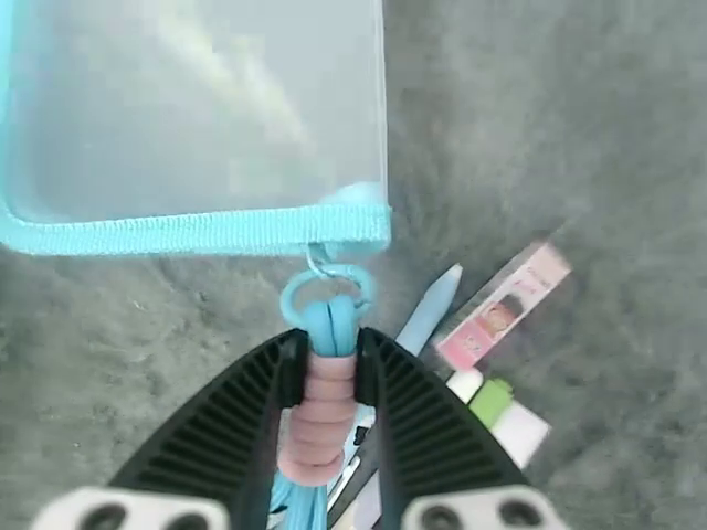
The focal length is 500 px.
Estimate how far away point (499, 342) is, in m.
0.212
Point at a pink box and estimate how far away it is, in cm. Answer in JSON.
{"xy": [536, 271], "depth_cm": 19.8}
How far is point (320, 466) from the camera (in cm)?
13.4
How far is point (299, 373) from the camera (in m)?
0.122
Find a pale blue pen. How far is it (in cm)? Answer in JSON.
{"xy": [435, 303], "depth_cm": 20.4}
